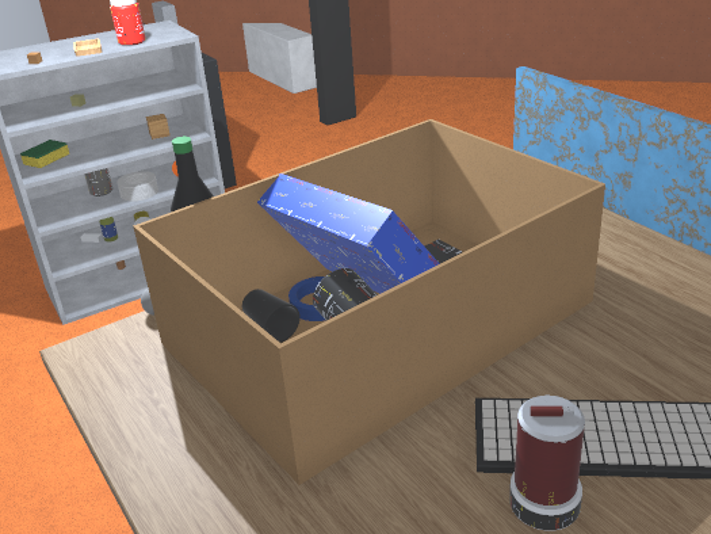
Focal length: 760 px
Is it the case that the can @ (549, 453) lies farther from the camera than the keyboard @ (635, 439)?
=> no
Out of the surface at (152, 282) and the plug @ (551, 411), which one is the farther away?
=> the surface at (152, 282)
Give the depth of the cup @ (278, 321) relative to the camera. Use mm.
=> approx. 1270 millimeters
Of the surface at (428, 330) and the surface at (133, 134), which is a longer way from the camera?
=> the surface at (133, 134)
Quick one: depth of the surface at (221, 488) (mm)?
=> approx. 993 millimeters
